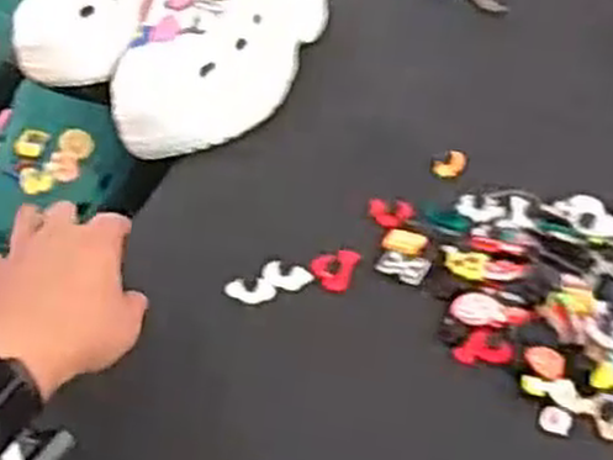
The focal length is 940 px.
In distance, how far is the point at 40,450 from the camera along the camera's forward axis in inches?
16.72

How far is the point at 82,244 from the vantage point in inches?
19.44

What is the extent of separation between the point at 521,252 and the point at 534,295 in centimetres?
3.9

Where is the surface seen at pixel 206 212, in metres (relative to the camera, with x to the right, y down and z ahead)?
(-0.070, -0.012, 0.653)

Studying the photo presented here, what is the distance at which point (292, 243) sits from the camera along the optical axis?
0.64m

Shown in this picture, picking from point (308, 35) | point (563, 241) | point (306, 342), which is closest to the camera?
point (306, 342)

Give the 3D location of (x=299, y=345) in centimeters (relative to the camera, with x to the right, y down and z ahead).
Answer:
(-0.5, 7.0, 57.1)

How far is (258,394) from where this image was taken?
539mm

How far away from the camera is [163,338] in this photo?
0.56m

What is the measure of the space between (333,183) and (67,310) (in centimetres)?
28.5

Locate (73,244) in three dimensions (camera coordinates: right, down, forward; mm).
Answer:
(-125, 8, 495)

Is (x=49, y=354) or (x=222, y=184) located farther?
(x=222, y=184)

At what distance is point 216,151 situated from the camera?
2.359 feet

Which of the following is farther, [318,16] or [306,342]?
[318,16]

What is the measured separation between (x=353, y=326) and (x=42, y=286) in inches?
8.10

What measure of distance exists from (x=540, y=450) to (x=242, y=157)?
0.31 m

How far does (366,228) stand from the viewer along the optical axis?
65.1 centimetres

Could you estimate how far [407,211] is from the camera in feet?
2.19

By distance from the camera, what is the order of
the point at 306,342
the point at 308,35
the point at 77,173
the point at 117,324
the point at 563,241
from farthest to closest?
the point at 308,35 → the point at 77,173 → the point at 563,241 → the point at 306,342 → the point at 117,324

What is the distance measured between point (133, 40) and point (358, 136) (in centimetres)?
19.1

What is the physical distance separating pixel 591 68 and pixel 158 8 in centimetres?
35.3

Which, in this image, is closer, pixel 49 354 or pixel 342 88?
pixel 49 354

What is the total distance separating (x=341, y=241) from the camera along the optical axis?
2.094ft
